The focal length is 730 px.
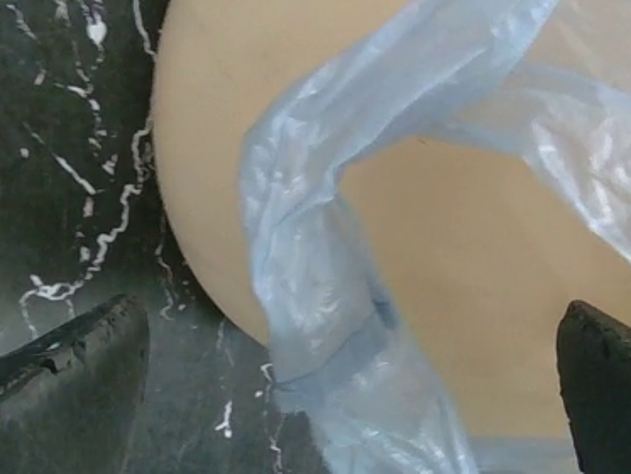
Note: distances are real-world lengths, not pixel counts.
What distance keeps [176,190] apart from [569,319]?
13.6 centimetres

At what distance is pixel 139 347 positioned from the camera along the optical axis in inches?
5.69

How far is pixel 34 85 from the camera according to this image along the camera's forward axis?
0.213 m

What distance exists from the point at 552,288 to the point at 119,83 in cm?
15.4

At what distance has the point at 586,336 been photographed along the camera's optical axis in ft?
0.416

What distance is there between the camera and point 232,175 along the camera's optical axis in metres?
0.210

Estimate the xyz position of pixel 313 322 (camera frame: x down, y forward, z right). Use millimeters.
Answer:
(18, 152, 0)

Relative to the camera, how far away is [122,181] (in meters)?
0.244

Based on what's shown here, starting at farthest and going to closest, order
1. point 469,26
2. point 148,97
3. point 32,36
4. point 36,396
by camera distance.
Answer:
point 148,97
point 32,36
point 469,26
point 36,396

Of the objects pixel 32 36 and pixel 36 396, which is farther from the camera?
pixel 32 36

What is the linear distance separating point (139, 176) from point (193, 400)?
0.094m

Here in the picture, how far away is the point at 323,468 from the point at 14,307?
0.659ft

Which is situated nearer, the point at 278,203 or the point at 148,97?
the point at 278,203

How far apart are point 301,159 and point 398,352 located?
49 millimetres

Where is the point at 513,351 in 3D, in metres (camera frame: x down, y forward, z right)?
(0.024, 0.152, 0.042)

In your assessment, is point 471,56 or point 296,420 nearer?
point 471,56

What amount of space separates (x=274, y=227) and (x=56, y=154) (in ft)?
0.357

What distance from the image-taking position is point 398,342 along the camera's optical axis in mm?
159

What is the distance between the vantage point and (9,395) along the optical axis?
93 millimetres

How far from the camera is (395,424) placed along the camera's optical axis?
0.523 ft

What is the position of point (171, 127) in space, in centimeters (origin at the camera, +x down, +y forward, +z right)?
(-3.4, 22.8, -4.4)

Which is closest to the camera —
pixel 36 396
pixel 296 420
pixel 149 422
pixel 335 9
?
pixel 36 396

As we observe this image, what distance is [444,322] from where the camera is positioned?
158 millimetres
